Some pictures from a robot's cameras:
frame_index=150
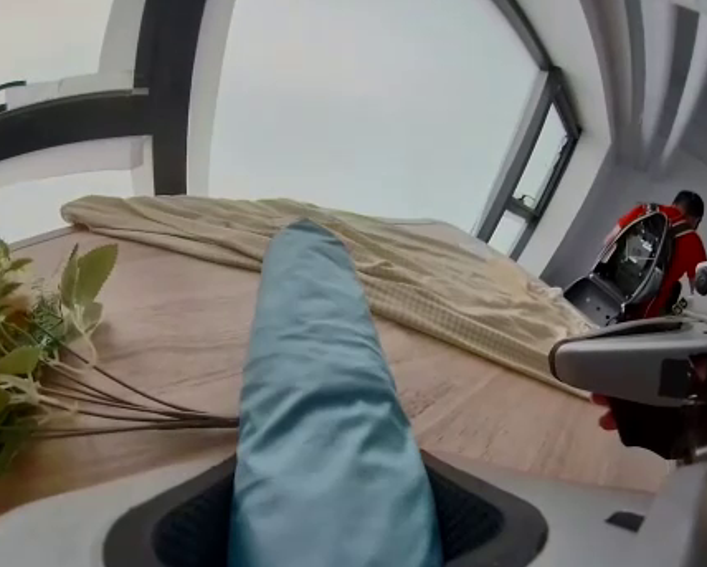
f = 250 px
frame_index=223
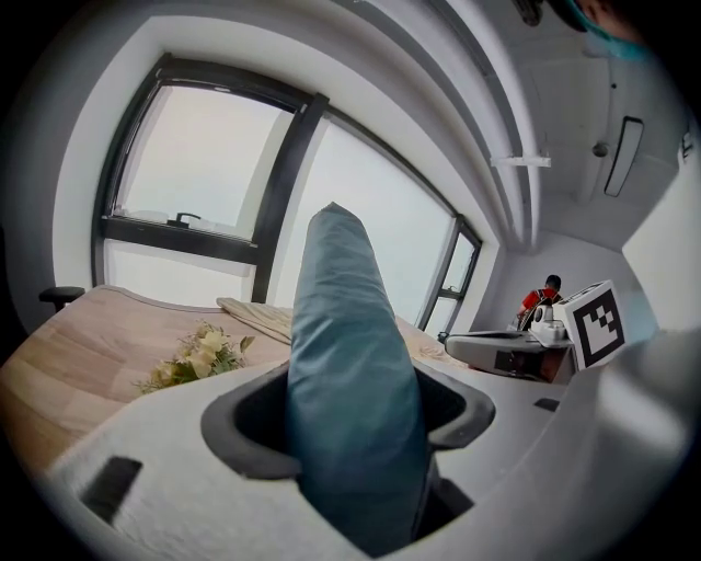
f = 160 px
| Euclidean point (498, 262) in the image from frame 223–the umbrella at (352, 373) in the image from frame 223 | 303.0 centimetres |
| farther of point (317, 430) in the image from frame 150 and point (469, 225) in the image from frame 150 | point (469, 225) in the image from frame 150 |
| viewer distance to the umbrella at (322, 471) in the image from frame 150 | 6.3 centimetres |
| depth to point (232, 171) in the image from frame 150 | 64.4 centimetres |
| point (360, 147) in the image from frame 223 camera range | 88.9 centimetres |
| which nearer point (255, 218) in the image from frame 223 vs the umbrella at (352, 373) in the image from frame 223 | the umbrella at (352, 373) in the image from frame 223 |
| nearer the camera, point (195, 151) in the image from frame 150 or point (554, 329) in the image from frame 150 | point (554, 329) in the image from frame 150 |
